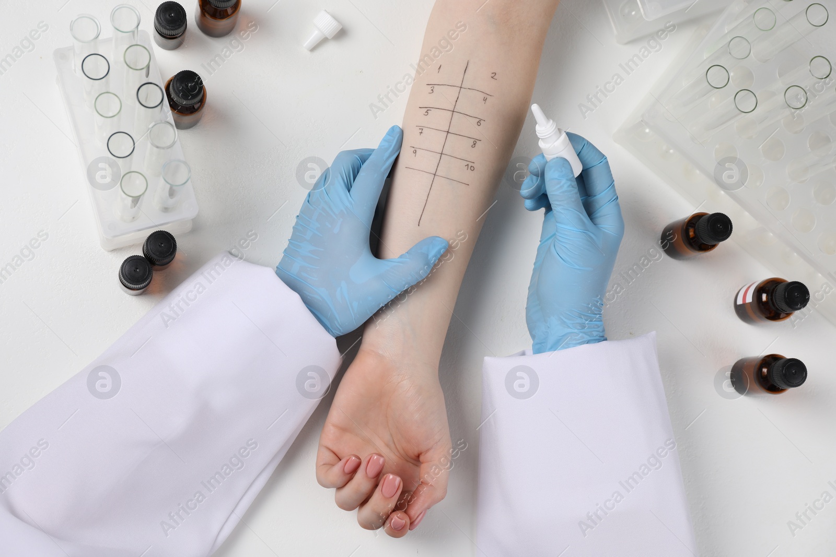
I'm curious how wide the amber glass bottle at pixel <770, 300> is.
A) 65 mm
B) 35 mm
B

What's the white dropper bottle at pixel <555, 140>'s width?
21 mm

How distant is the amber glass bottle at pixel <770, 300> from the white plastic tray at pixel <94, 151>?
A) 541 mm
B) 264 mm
A

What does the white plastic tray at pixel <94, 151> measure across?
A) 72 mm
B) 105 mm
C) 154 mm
A

